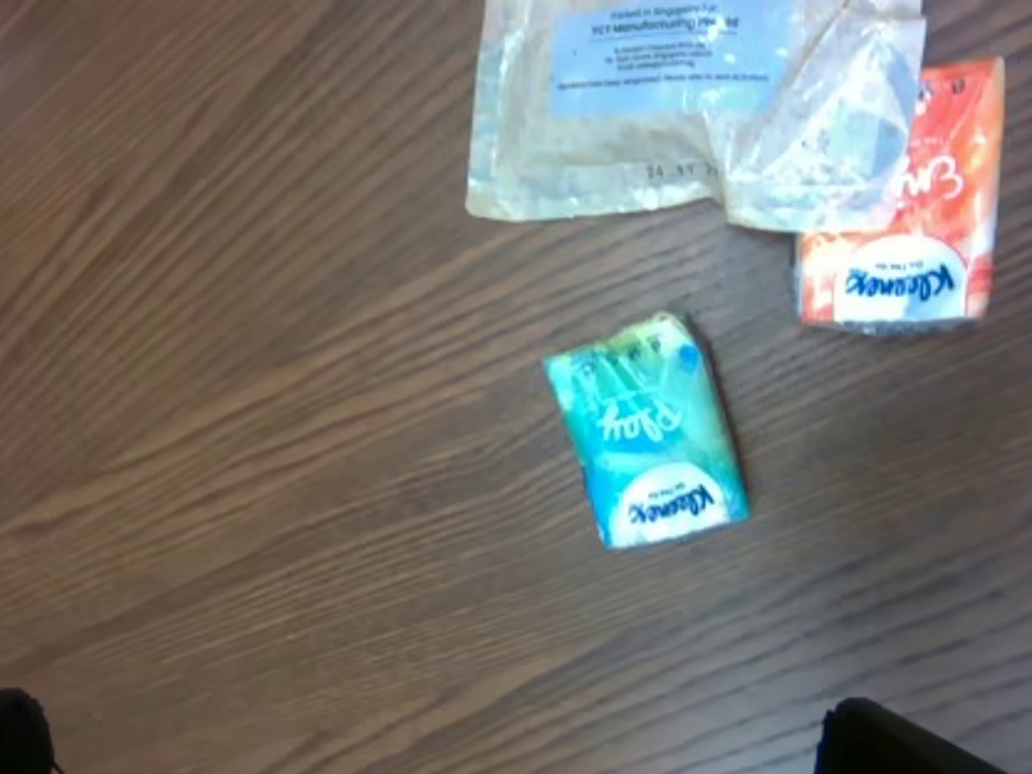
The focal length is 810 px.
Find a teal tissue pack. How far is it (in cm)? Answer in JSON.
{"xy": [649, 433], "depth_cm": 26.8}
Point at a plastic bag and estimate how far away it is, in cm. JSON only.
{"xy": [694, 100], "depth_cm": 25.1}
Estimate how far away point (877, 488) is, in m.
0.274
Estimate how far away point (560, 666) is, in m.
0.329
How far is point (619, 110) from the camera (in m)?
0.264
